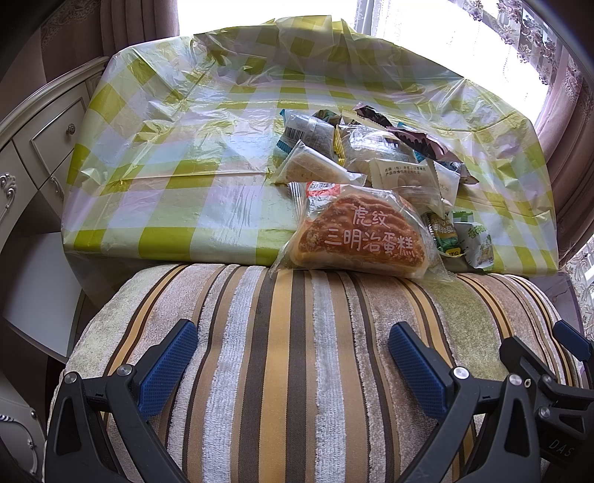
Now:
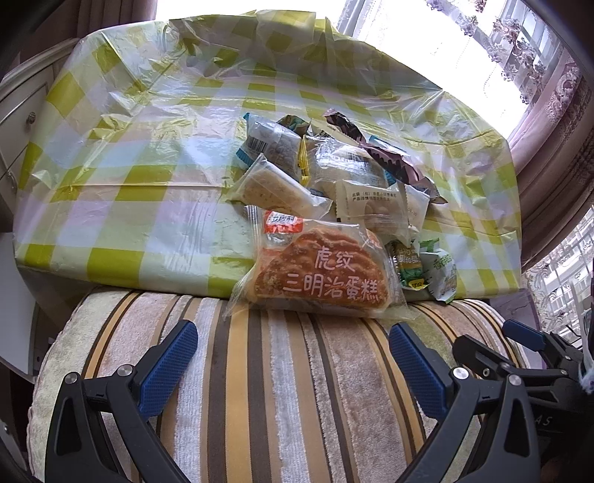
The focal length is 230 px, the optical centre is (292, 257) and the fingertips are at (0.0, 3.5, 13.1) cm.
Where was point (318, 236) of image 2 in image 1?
[355, 199]
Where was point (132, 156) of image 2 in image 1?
[179, 153]
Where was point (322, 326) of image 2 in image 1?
[362, 285]
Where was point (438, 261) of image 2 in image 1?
[472, 230]
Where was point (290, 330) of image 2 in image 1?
[332, 287]
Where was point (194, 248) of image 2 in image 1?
[243, 222]
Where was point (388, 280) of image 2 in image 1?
[424, 242]
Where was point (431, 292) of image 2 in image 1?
[469, 263]
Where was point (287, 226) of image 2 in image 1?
[326, 190]
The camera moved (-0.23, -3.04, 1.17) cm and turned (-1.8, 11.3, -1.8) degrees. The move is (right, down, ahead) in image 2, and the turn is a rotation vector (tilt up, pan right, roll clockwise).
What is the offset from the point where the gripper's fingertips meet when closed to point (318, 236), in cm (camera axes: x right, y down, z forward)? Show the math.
Same point in image 1: (355, 199)
Lens distortion: too large to triangulate
Depth ≈ 14.1 cm
Right of the camera = (x - centre x) × depth / focal length = (318 - 292) × 14.1 / 230 = 1.6 cm
Down from the camera = (y - centre y) × depth / focal length = (236 - 257) × 14.1 / 230 = -1.3 cm
From the fingertips = (right, down, depth) - fingertips = (1.6, -1.3, 14.1) - (0.0, 3.5, 13.1) = (1.6, -4.8, 1.0) cm
Would closing now pinch that exact spot? no
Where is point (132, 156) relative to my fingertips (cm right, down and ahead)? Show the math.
Same point in image 1: (179, 153)
Lens distortion: too large to triangulate
Depth ≈ 20.4 cm
Right of the camera ≈ -19.0 cm
Down from the camera ≈ -12.0 cm
From the fingertips = (right, down, depth) - fingertips = (-19.0, -12.0, 20.4) - (0.0, 3.5, 13.1) = (-19.0, -15.5, 7.3) cm
Would closing now pinch that exact spot? no
